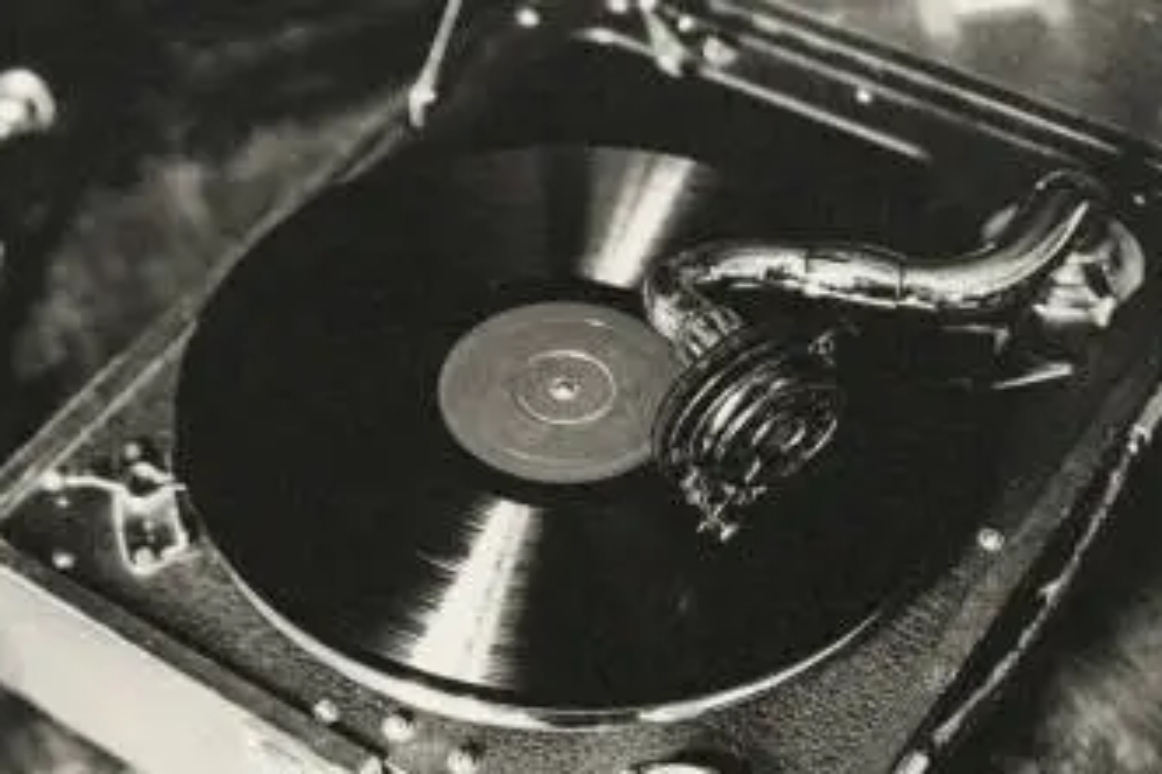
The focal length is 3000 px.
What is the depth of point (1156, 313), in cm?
98.7
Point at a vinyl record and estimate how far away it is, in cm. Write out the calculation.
Position in the image: (533, 450)
Edge pixels: (190, 351), (953, 548)
Size in the image = √((953 − 190)² + (548 − 351)²) = 788 px
Physical size ≈ 24.9 cm
Distance = focal length × physical size ÷ size in the image = 3000 × 24.9 ÷ 788 = 94.8 cm
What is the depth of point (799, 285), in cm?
94.9
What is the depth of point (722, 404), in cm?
89.5
